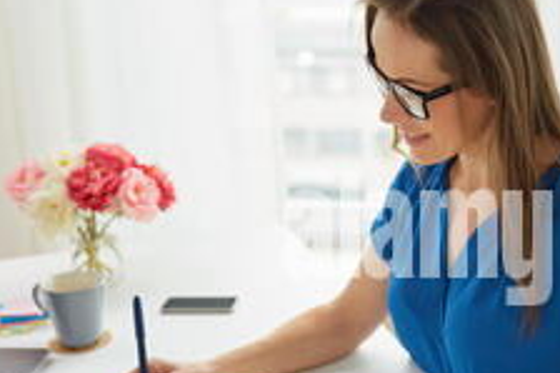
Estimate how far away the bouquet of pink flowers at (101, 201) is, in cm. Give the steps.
Edge pixels: (12, 173), (108, 271)
Real size ≈ 22.5 cm
Size in pixels = sqrt((108 - 12)^2 + (271 - 173)^2) = 137 px
Focal length ≈ 910 px
Distance = focal length * real size / size in pixels = 910 * 22.5 / 137 = 149.5 cm
